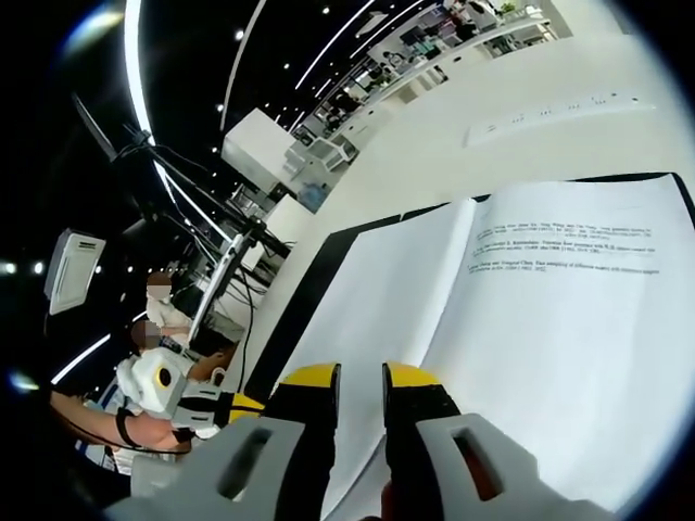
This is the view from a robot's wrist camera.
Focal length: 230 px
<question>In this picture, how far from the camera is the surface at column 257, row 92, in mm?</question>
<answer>About 3306 mm.</answer>
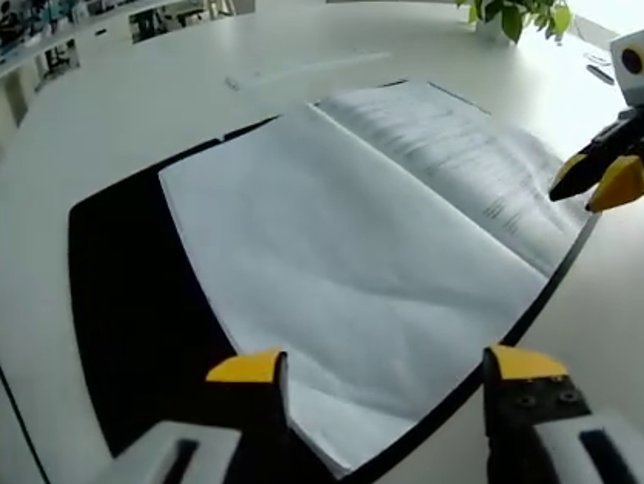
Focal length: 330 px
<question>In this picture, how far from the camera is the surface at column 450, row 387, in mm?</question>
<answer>About 158 mm.</answer>
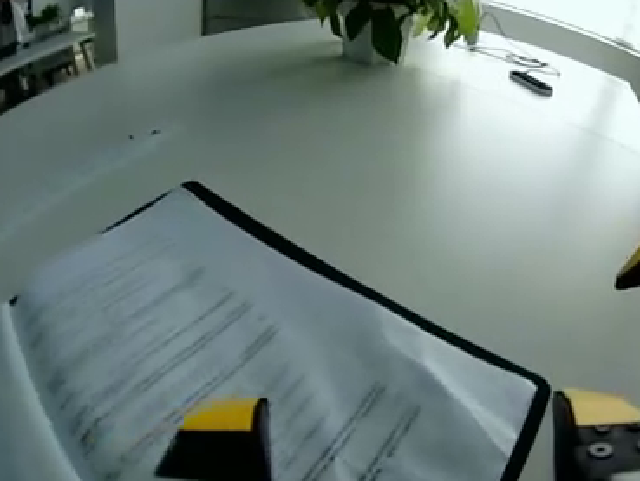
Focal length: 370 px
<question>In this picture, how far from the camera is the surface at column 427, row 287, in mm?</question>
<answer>About 226 mm.</answer>
